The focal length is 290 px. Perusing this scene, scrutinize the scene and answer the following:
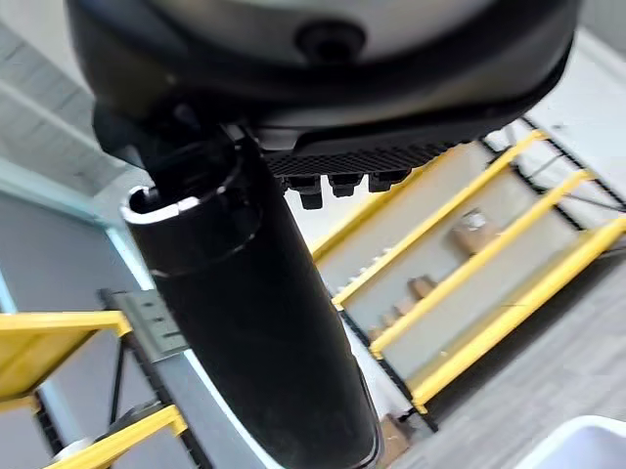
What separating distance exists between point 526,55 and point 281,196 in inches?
1.76

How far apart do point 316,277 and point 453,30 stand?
1.87 inches

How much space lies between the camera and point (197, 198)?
4.9cm

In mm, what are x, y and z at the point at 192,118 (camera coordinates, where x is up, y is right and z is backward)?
(21, -20, -49)

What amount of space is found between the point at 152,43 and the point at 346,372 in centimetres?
7.1

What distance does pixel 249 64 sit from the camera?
0.146ft

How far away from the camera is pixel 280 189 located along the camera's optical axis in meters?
0.06

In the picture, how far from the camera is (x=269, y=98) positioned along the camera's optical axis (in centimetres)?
4.9

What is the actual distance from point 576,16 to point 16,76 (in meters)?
2.89

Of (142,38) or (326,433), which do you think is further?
(326,433)

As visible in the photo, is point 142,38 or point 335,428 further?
point 335,428

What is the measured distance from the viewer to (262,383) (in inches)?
2.41

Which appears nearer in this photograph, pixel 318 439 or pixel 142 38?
pixel 142 38

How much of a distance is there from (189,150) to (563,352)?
1.78 m

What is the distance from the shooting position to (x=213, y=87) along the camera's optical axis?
4.6 cm

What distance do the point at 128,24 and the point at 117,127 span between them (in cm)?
1.8

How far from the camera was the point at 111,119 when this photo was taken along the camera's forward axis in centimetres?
5.0

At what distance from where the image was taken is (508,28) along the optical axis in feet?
0.13

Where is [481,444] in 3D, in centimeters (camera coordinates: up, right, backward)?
(-85.4, 71.9, -127.1)

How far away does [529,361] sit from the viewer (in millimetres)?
1405

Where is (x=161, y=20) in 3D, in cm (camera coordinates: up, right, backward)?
(3.0, -2.0, -4.0)
